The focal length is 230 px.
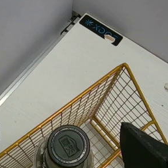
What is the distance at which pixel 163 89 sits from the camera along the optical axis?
1.704 ft

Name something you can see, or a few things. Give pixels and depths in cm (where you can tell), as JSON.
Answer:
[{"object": "black cap", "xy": [68, 145]}, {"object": "basket", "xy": [119, 73]}, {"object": "black sticker", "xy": [99, 29], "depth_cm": 56.9}]

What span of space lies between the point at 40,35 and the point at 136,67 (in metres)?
0.233

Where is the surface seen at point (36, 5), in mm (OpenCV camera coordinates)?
(-92, -151, 440)

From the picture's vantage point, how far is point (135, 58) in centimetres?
54.6

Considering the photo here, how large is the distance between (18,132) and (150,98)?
292 millimetres

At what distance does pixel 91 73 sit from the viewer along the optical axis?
514 mm

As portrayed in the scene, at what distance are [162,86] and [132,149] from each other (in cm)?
43.1

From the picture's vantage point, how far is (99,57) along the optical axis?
21.04 inches

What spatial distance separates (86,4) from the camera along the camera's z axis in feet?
1.856

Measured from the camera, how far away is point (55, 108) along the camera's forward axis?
0.469 m

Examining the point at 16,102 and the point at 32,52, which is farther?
the point at 32,52

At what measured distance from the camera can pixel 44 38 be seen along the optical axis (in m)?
0.554

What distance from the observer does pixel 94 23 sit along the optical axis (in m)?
0.575

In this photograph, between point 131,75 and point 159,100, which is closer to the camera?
point 131,75

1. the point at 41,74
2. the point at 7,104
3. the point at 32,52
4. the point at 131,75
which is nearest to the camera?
the point at 131,75

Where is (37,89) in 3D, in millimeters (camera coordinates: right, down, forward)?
(-100, 12, 482)

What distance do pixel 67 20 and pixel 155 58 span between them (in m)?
0.248
